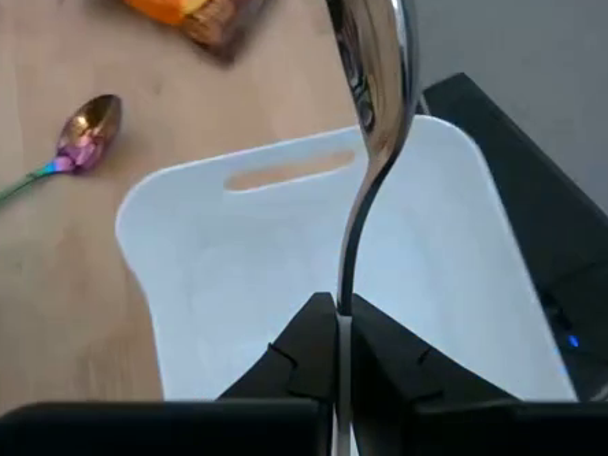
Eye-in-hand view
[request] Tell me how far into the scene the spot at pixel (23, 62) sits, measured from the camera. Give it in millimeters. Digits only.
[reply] 270
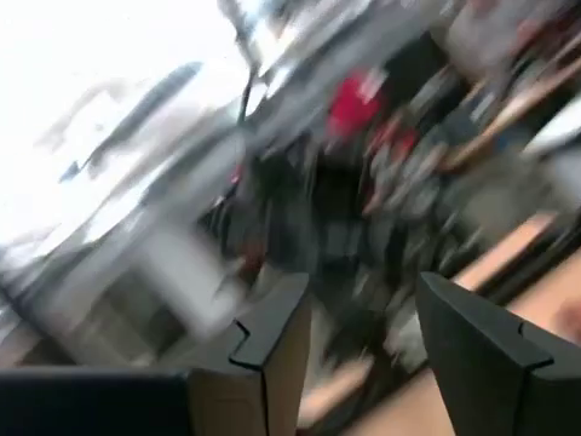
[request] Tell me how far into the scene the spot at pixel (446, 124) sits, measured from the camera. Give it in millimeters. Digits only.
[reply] 2065
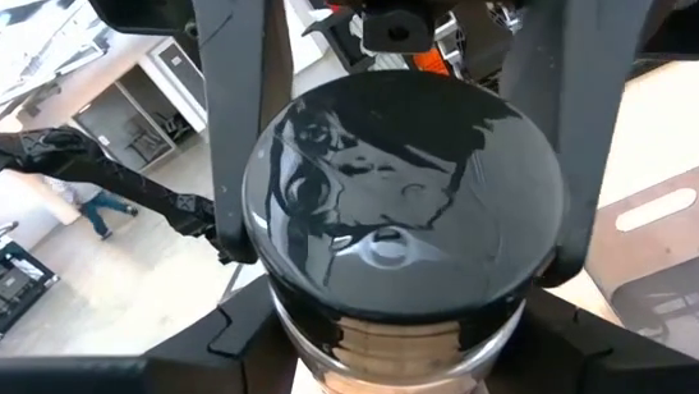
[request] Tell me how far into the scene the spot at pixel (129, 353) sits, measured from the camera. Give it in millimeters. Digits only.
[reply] 2802
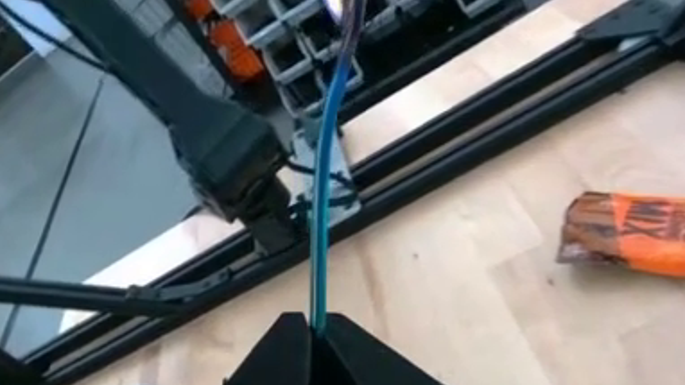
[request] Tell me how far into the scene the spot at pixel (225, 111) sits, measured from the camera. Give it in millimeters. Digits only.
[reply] 504
